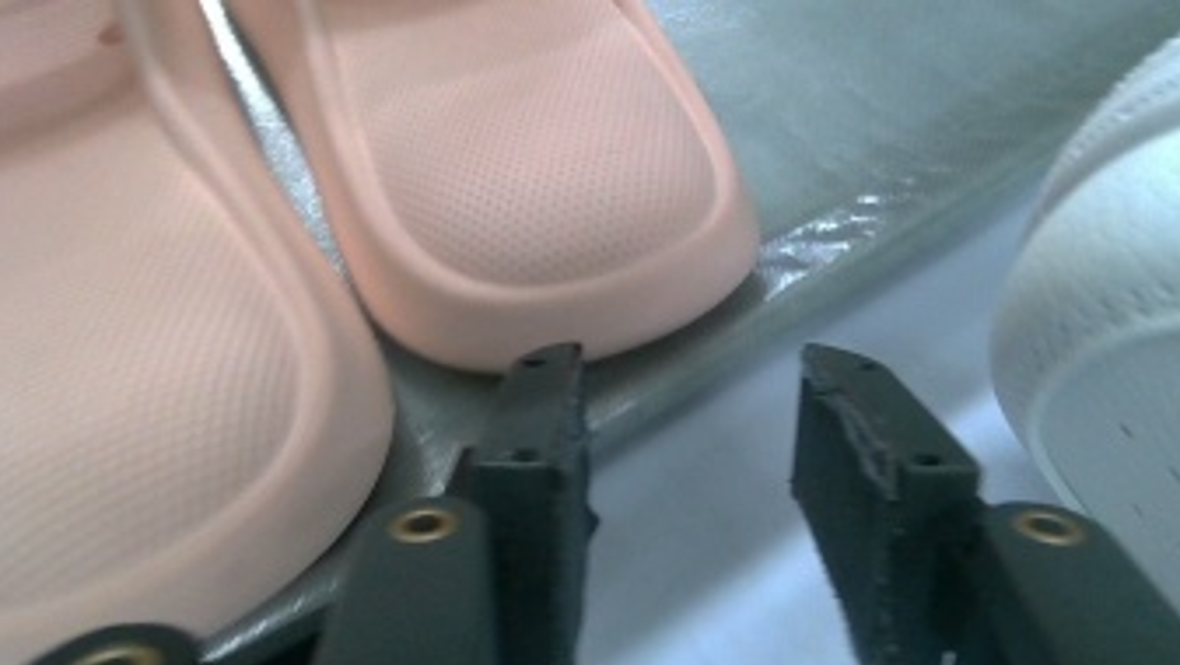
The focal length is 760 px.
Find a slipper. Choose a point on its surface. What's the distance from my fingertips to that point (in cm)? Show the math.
Where the fingertips would meet: pixel (713, 463), depth ≈ 11.2 cm
Slipper: pixel (537, 208), depth ≈ 14.8 cm
Forward = object depth − fingertip depth = 14.8 − 11.2 = 3.6 cm
Right of the fingertips ≈ -3.1 cm
Down from the fingertips ≈ -4.8 cm
Distance = √(forward² + right² + down²) = √(3.6² + (-3.1)² + (-4.8)²) = 6.8 cm
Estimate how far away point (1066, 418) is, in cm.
10.1
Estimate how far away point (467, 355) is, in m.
0.143
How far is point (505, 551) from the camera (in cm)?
8.1
